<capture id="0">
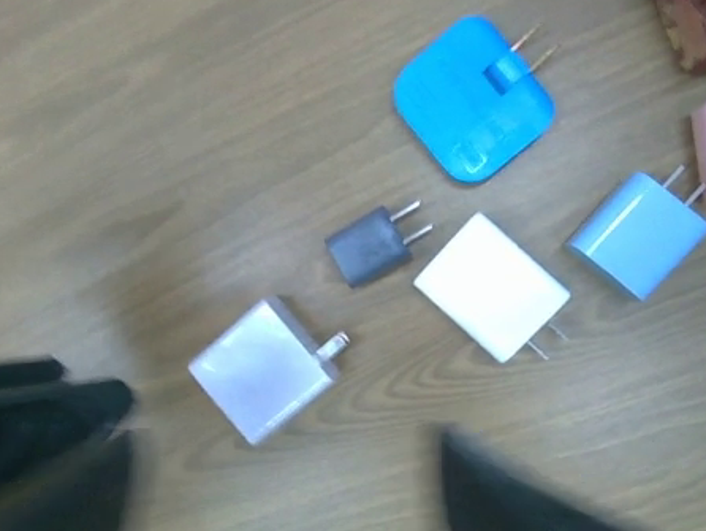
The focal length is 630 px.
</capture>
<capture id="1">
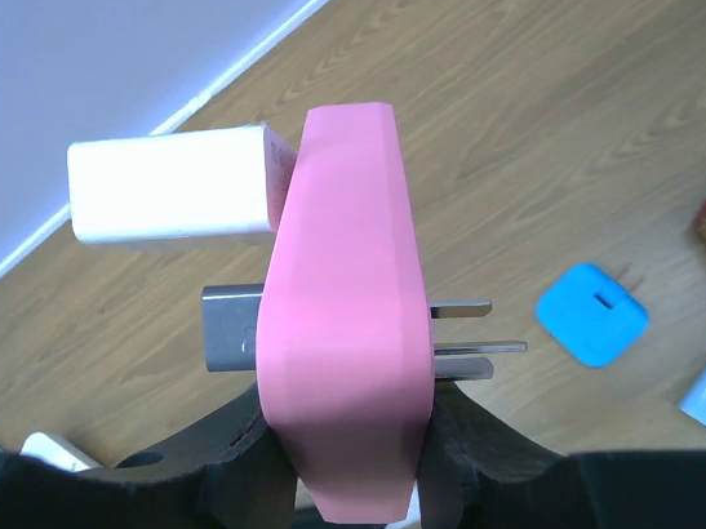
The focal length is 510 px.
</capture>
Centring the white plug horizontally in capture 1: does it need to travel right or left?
right
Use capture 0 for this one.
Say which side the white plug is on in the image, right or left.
right
